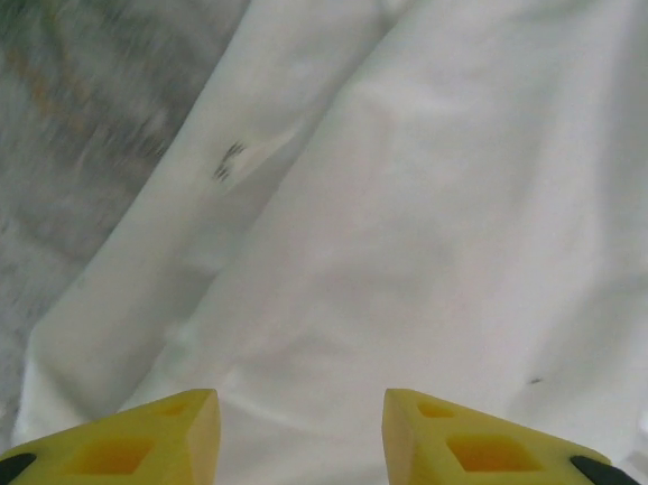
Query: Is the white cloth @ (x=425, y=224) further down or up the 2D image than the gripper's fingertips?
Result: up
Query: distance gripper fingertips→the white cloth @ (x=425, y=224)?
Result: 95 millimeters
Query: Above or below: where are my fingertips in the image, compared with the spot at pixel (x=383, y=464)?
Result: above
